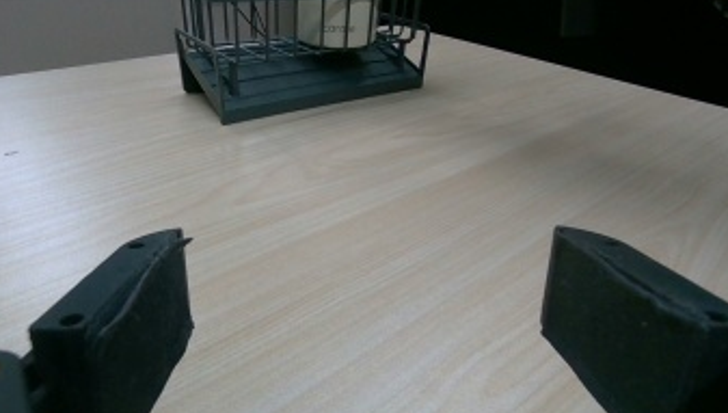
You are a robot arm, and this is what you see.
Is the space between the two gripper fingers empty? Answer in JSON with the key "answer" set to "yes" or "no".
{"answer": "yes"}
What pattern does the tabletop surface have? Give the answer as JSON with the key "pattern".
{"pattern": "wood grain"}
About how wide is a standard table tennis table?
A standard table tennis table is about 1.5 metres wide.
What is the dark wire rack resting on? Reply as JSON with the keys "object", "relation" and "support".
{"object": "dark wire rack", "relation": "on", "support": "table"}
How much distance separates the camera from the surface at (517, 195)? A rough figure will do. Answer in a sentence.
In this image, the depth of the surface at (517, 195) is roughly 33 centimetres.
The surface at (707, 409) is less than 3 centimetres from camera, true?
No
